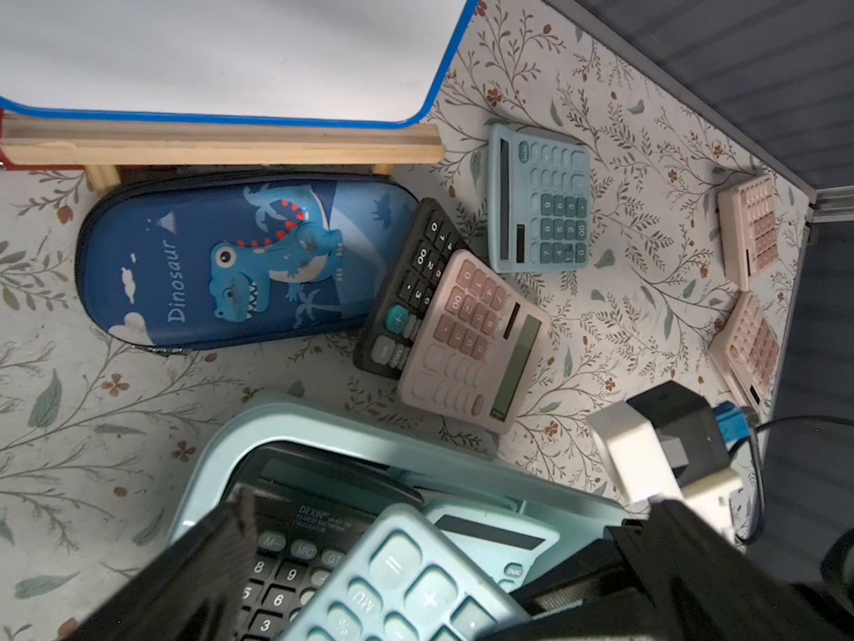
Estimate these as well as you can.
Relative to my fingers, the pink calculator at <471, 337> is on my right.
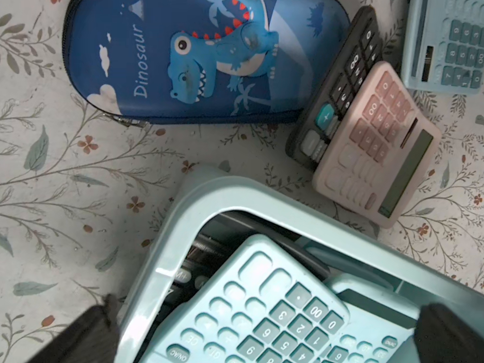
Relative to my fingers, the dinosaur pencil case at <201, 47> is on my left.
